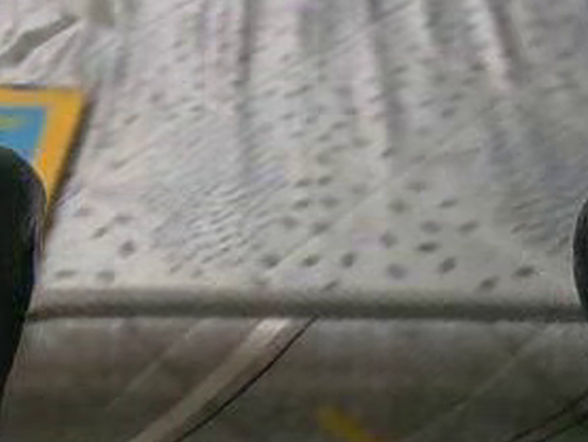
What depth does the camera see the spot at pixel [461, 202] at (millimeters)? Reply in plain English.
From the viewpoint of this photo, the spot at pixel [461, 202] is 403 mm away.
What is the true 3D distance from the spot at pixel [198, 345] to the spot at pixel [192, 111] (millimeters)? Reply in plain English.
Measured in 3D, the distance from the spot at pixel [198, 345] to the spot at pixel [192, 111] is 143 mm.
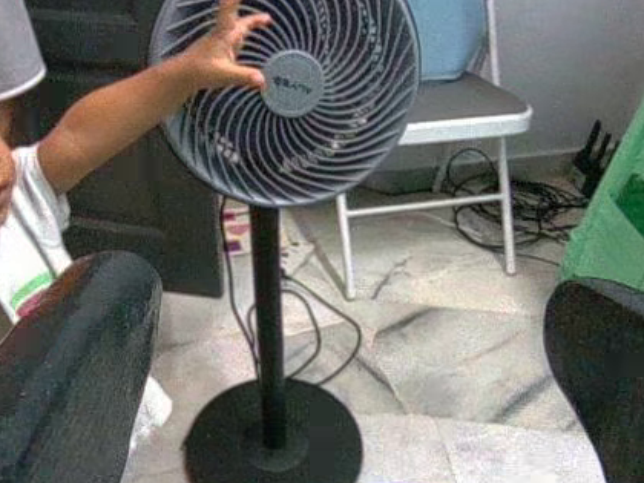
What depth does the camera see the spot at pixel [384, 126] at (millimeters)? Reply in plain English.
From the viewpoint of this photo, the spot at pixel [384, 126] is 615 mm away.
What is the true 3D distance from the spot at pixel [497, 439] to the spot at pixel [207, 11] (millimeters)? Reply in plain English.
Measured in 3D, the distance from the spot at pixel [497, 439] to the spot at pixel [207, 11] is 862 mm.
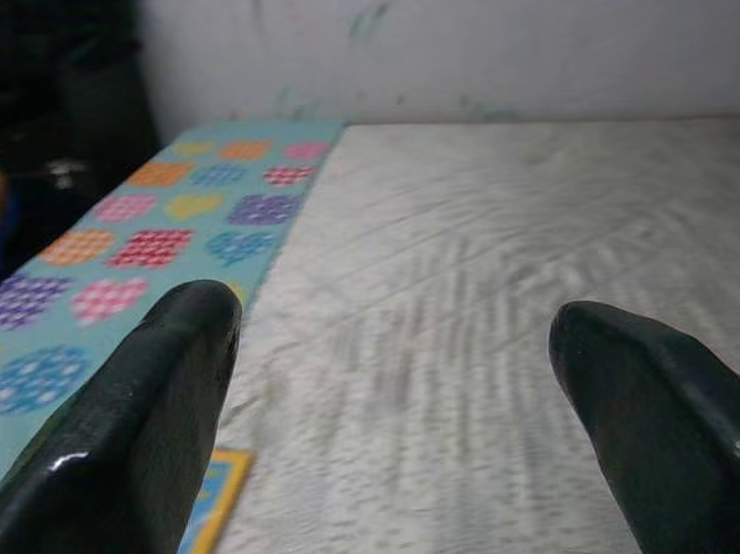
What depth does the camera see the spot at pixel [252, 285] at (millimeters)? Reply in plain English.
From the viewpoint of this photo, the spot at pixel [252, 285] is 845 mm away.
What is the true 3D distance from the spot at pixel [454, 286] to the spot at pixel [503, 522] (millimeters)? Reply in plain English.
Measured in 3D, the distance from the spot at pixel [454, 286] to the spot at pixel [503, 522] is 396 mm.
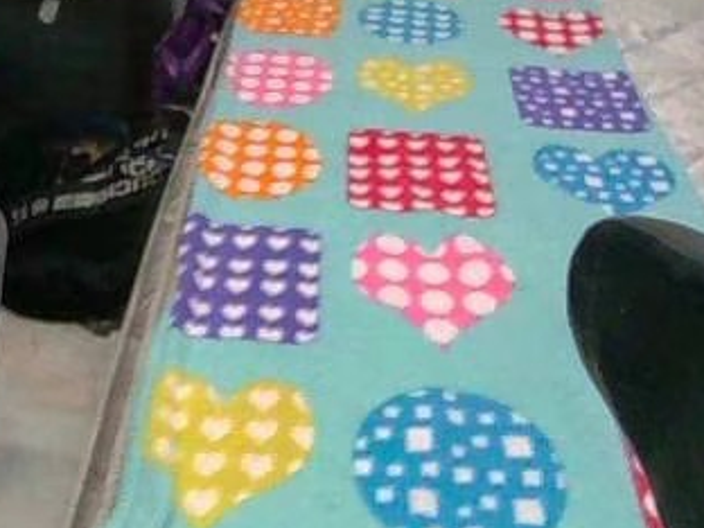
What depth does the camera see the spot at pixel [504, 170] at (millimeters)? Reply in plain English.
From the viewpoint of this photo, the spot at pixel [504, 170] is 901 mm away.
What is the true 3D distance from the spot at pixel [215, 84] to the spot at pixel [504, 170] (millimeters)? Reply in plain English.
Measured in 3D, the distance from the spot at pixel [215, 84] to the spot at pixel [504, 170] is 322 mm.
